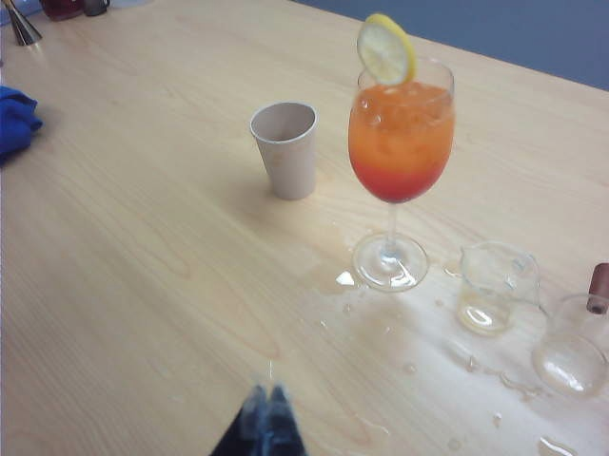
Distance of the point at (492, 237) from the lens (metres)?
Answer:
0.451 m
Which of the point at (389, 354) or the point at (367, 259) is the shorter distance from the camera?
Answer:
the point at (389, 354)
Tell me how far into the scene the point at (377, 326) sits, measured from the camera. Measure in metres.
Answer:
0.394 m
